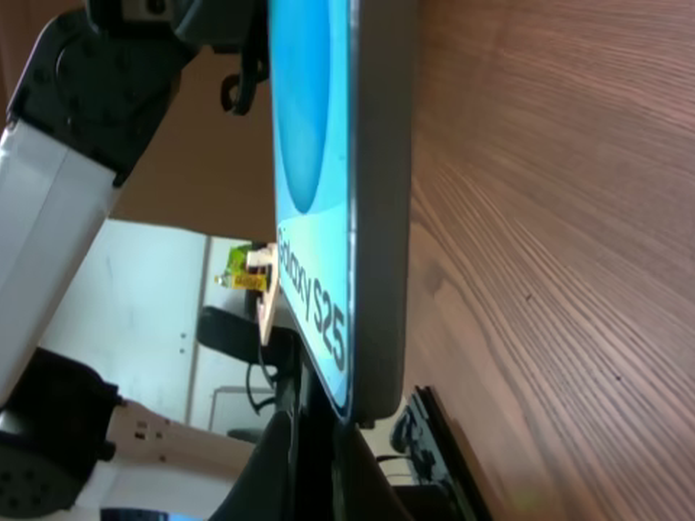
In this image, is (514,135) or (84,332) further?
(84,332)

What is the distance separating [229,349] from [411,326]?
6.594ft

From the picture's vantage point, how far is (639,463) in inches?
12.26

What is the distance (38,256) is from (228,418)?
2.836 m

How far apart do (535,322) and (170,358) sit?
2.603m

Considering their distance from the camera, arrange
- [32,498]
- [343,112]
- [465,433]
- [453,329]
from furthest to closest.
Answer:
[453,329]
[465,433]
[32,498]
[343,112]

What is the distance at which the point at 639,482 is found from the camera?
310 mm

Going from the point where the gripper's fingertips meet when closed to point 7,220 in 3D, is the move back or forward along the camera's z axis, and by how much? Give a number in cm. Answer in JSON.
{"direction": "forward", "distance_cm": 14.5}

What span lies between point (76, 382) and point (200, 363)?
251.3cm

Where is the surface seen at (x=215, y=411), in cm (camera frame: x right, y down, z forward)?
(-81.2, 92.5, 281.6)

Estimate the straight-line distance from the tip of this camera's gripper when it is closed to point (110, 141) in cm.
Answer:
21.1

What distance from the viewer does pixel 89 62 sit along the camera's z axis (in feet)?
0.718

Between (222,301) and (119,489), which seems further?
(222,301)

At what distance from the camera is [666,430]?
0.297 meters

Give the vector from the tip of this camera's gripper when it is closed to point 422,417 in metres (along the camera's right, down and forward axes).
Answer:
(0.090, 0.142, 0.439)

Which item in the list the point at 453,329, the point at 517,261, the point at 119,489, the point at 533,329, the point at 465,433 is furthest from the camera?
the point at 453,329

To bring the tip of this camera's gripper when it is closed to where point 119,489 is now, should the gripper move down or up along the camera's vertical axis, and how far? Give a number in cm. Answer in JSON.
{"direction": "down", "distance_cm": 13.0}

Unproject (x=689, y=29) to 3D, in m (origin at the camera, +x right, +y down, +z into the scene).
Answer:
(0.215, -0.146, 0.309)

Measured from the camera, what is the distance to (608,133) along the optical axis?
35.9 centimetres

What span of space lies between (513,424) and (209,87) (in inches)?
23.74

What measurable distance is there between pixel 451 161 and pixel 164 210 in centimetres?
48.6

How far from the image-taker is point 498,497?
0.434 meters

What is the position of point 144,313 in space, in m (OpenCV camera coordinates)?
(-1.122, 0.291, 2.509)

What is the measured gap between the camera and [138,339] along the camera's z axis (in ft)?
8.414

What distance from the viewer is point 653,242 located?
0.317 metres

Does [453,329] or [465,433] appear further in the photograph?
[453,329]

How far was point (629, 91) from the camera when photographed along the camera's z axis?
0.346 m
